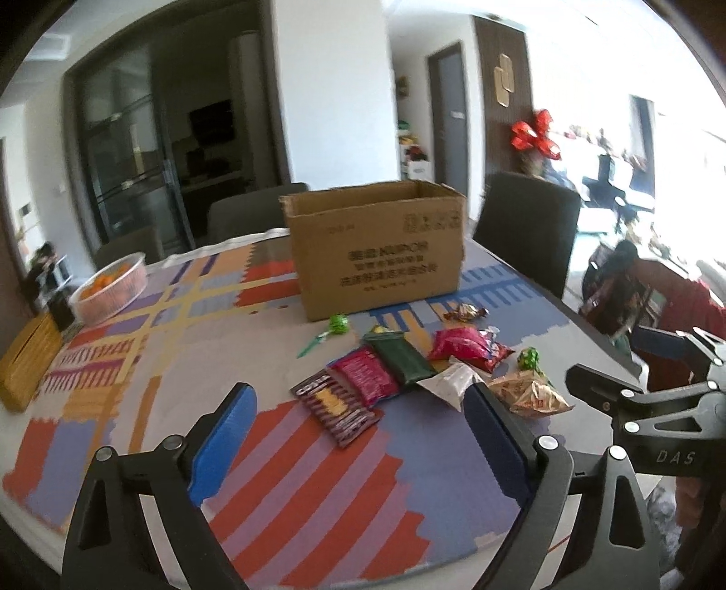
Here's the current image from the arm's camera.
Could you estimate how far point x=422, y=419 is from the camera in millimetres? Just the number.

245

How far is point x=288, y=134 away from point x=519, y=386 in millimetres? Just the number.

1500

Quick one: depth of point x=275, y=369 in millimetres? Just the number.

315

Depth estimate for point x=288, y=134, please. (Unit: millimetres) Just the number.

1223

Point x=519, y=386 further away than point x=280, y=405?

no

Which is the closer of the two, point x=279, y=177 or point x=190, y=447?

point x=190, y=447

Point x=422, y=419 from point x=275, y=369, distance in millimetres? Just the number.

177

